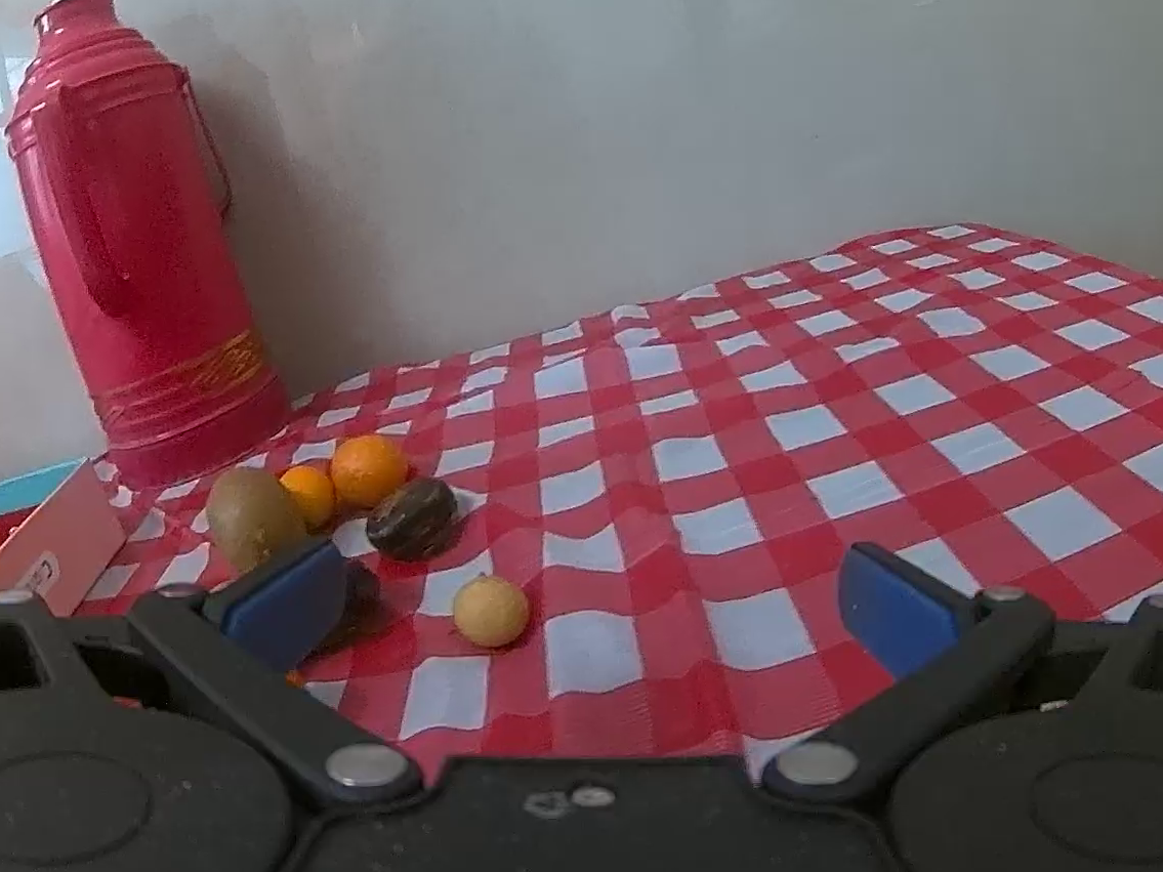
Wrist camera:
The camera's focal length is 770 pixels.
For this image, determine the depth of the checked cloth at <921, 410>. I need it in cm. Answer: 32.4 cm.
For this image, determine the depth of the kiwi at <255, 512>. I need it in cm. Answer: 30.6 cm.
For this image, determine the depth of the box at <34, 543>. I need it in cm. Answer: 30.7 cm.
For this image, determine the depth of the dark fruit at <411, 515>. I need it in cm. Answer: 30.9 cm.
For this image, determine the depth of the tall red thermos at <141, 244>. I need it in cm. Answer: 44.0 cm.
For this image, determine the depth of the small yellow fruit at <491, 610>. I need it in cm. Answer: 24.1 cm.
